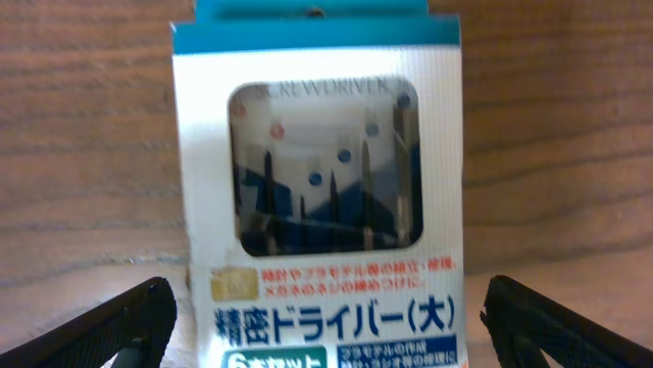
Q1. Quick one: depth of the surface at (641,129)?
A) 1.5 inches B) 4.5 inches C) 2.6 inches D) 0.9 inches
A1. B

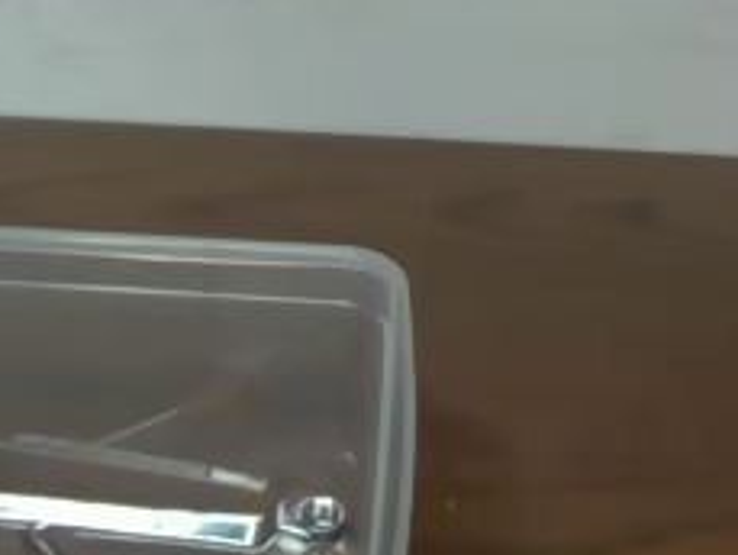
Q2. Quick one: depth of the surface at (555,488)?
A) 6.6 inches B) 14.2 inches
A2. B

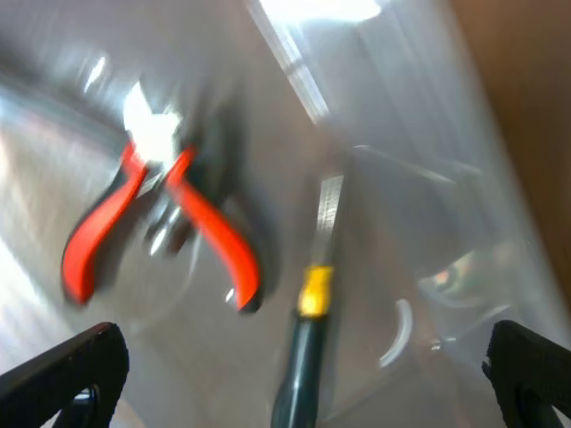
Q3. Quick one: depth of the surface at (96,264)?
A) 7.3 inches B) 3.7 inches
A3. A

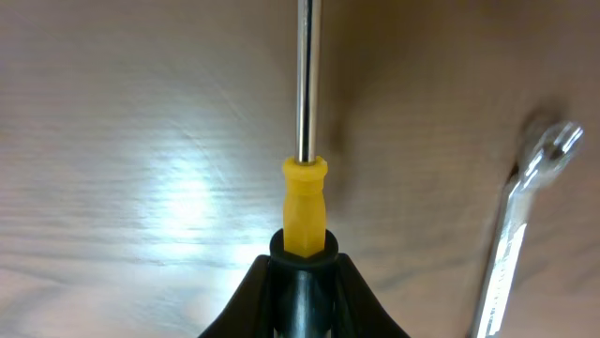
Q4. Quick one: depth of the surface at (585,222)?
A) 6.2 inches B) 3.4 inches
A4. A

